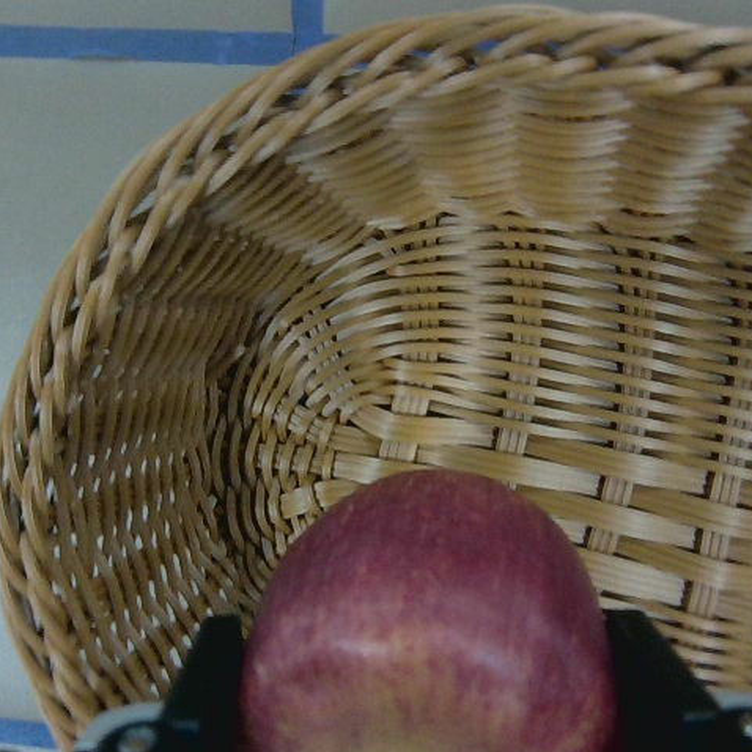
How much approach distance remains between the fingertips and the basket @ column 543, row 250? 64 mm.
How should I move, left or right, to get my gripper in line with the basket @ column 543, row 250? Right.
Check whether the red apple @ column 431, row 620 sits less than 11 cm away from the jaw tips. Yes.
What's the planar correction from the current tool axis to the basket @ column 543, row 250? 40 mm right, then 88 mm up.
